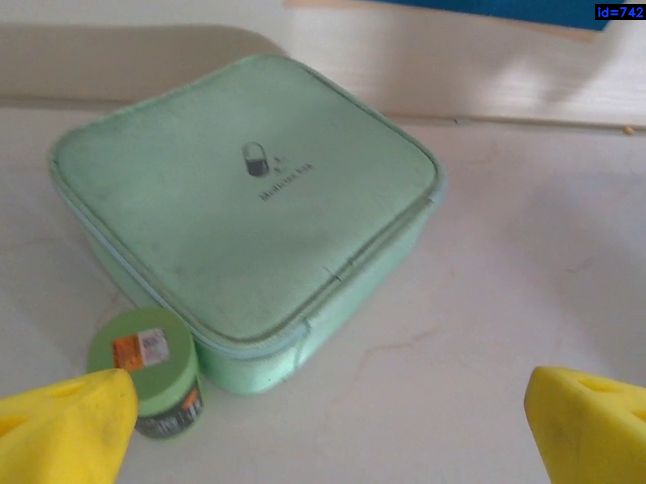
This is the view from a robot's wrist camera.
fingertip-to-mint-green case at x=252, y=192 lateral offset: left 5cm
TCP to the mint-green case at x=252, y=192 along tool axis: 20cm
